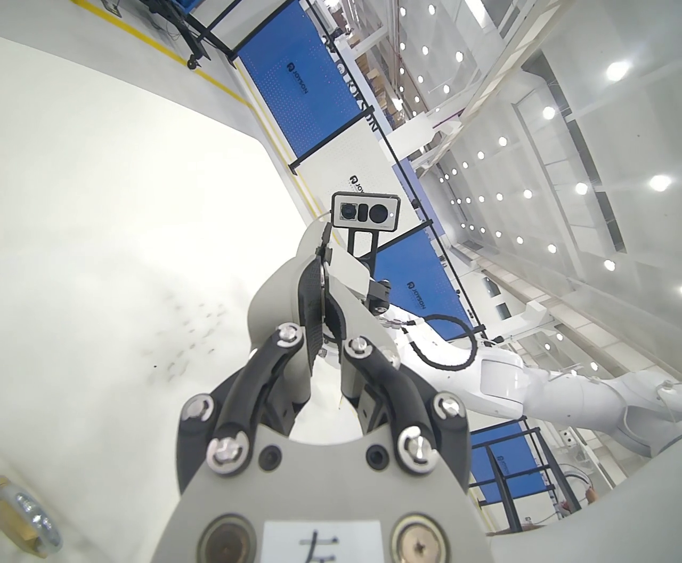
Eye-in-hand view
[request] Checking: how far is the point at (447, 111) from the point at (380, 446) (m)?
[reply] Looks like 5.440 metres.
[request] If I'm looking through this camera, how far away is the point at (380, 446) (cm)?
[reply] It's about 6.3 centimetres away.
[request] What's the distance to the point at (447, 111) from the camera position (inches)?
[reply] Its depth is about 165.1 inches.
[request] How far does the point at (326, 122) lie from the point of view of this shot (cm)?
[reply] Somewhere near 271.9 centimetres.
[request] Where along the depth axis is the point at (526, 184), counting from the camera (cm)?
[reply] Approximately 437.3 centimetres.
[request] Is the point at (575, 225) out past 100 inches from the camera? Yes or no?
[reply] yes
